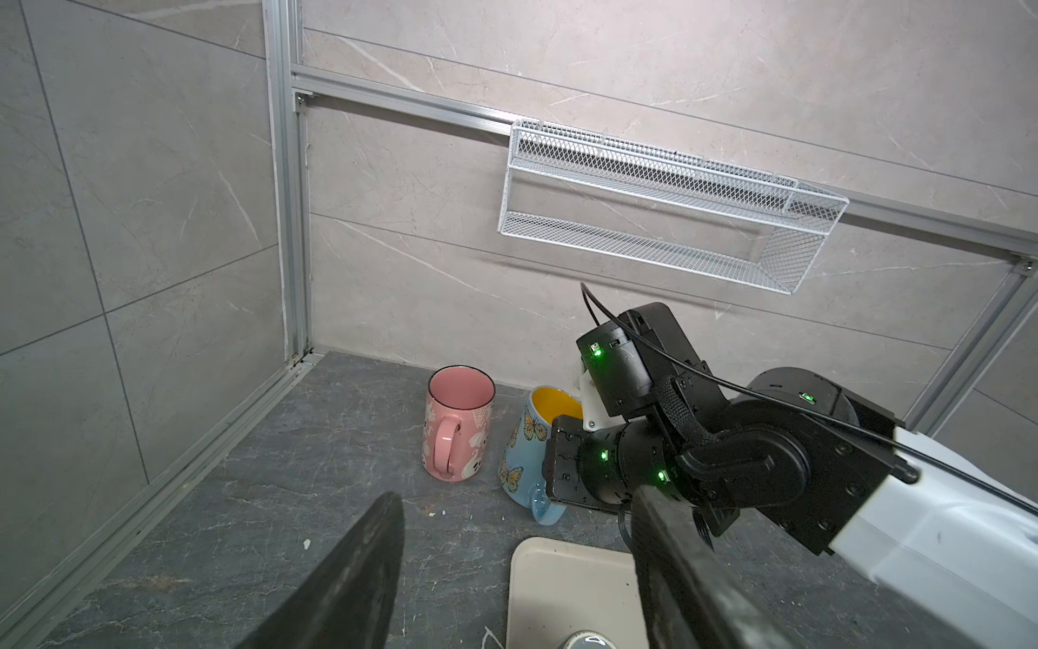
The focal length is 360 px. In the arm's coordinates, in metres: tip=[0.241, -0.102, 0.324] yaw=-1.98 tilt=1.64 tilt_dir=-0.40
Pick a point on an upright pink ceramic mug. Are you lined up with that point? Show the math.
Upright pink ceramic mug: pixel (457, 430)
Spot straight below the gripper: below the image
Gap right in the image: about -0.023 m
Gap up in the image: about 0.283 m
Image right, in the arm's axes = (cos(yaw), sin(yaw)) = (cos(-1.98), sin(-1.98)) = (-0.398, -0.917)
Image up, in the arm's axes = (-sin(yaw), cos(yaw)) = (0.917, -0.398)
Move = gap right * image right + gap up * image up = -0.023 * (-0.398, -0.917) + 0.283 * (0.917, -0.398) = (0.269, -0.092) m
Goal = tip + move = (0.241, -0.102) + (0.269, -0.092) = (0.510, -0.194) m
Distance to move = sqrt(0.269^2 + (-0.092)^2) = 0.284 m
Lined up (within 0.02 m)? 0.284 >= 0.02, so no
